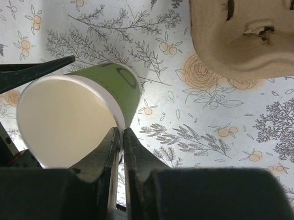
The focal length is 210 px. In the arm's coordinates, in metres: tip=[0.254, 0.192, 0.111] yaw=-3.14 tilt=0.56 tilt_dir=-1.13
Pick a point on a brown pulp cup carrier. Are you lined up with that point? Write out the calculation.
Brown pulp cup carrier: at (255, 29)
Going straight down, the gripper lands at: (133, 108)
Error right in the picture ≈ 0.095 m
Error up in the picture ≈ 0.066 m
Picture right, in the arm's axes = (cos(yaw), sin(yaw)) = (cos(-3.14), sin(-3.14)) = (-1.000, -0.002)
Picture up, in the arm's axes = (-sin(yaw), cos(yaw)) = (0.002, -1.000)
Move = error right × picture right + error up × picture up = 0.095 × (-1.000, -0.002) + 0.066 × (0.002, -1.000) = (-0.095, -0.066) m
Target = tip + move = (0.254, 0.192) + (-0.095, -0.066) = (0.159, 0.126) m
Distance to move = √((-0.095)² + (-0.066)²) = 0.116 m
Lined up (within 0.02 m)? 0.116 ≥ 0.02, so no
